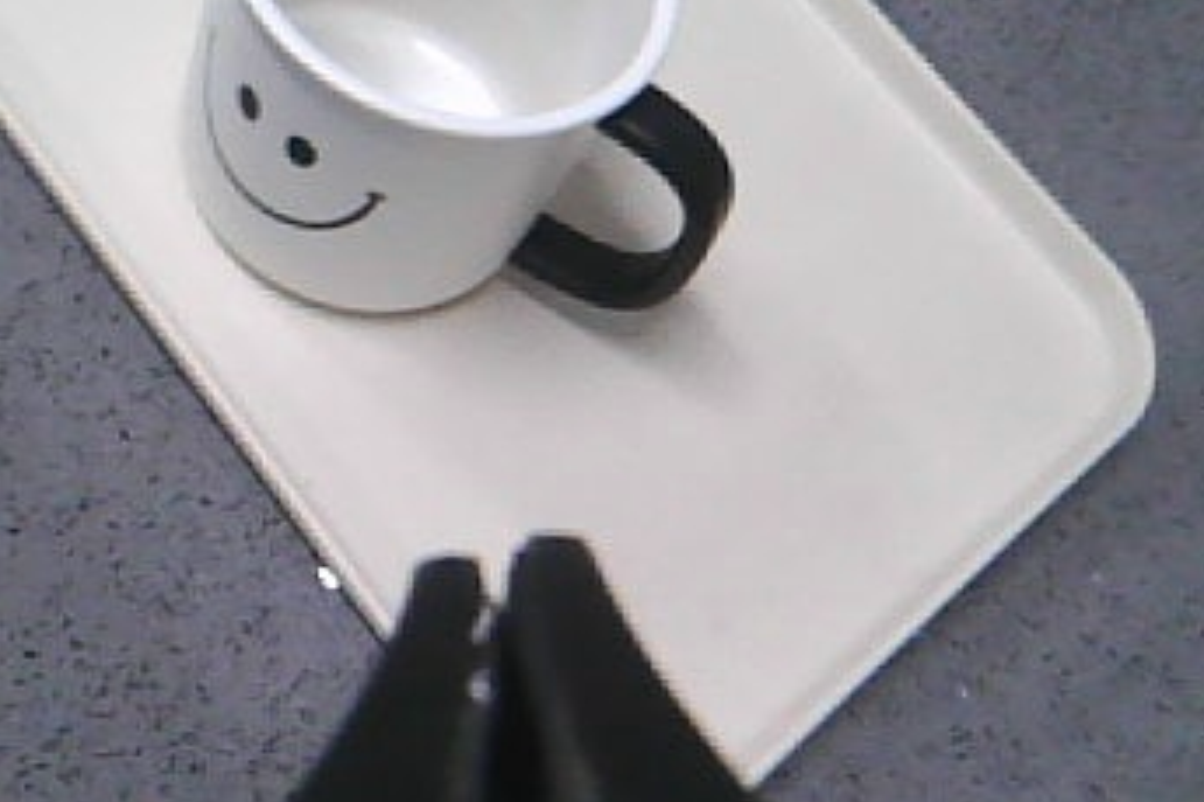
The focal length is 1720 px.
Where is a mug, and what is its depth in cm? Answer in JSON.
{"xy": [442, 1], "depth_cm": 40.6}
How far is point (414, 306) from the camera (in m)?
0.385
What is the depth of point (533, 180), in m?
0.347
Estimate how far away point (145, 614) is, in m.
0.347
